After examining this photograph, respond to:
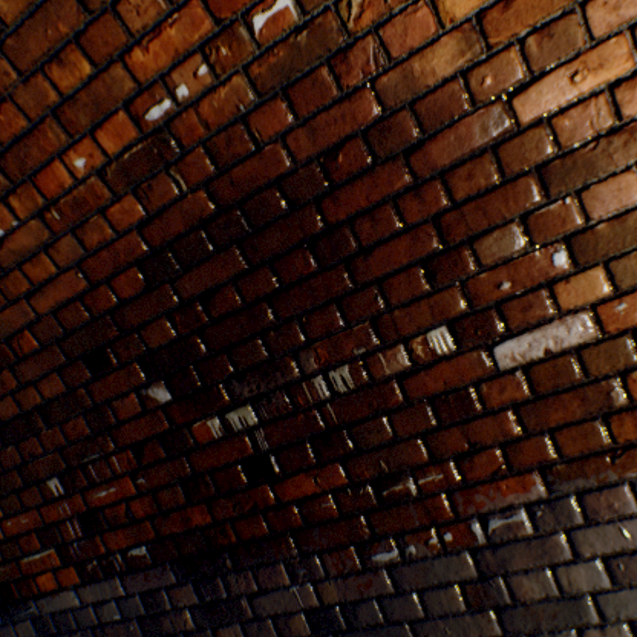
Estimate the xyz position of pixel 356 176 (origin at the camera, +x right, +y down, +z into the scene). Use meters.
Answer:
(0.10, -0.38, 1.33)

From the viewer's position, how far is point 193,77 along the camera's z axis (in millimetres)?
1322

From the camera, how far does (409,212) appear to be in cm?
131

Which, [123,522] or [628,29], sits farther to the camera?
[123,522]

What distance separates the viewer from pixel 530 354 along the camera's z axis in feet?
4.17

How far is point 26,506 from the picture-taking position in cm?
211

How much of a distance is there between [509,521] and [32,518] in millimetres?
1923

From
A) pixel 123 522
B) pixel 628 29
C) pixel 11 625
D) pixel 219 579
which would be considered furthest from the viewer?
pixel 11 625

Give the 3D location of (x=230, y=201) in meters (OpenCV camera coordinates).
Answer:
(-0.25, -0.34, 1.45)

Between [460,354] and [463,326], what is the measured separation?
0.08 m

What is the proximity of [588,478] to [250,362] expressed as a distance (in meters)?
1.03

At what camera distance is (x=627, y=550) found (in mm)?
1237

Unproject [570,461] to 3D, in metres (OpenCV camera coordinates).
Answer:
(0.68, 0.39, 1.27)

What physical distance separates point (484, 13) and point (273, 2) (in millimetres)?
495

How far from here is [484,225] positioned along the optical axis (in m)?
1.26

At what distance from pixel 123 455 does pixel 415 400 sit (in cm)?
114

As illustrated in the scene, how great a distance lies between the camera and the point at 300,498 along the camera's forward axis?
1600mm

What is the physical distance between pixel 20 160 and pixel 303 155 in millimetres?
876

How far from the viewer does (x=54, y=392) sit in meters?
1.91

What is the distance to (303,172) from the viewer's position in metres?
1.36

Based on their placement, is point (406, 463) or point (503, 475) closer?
point (503, 475)

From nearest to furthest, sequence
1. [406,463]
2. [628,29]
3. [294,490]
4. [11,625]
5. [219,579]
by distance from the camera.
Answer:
[628,29]
[406,463]
[294,490]
[219,579]
[11,625]
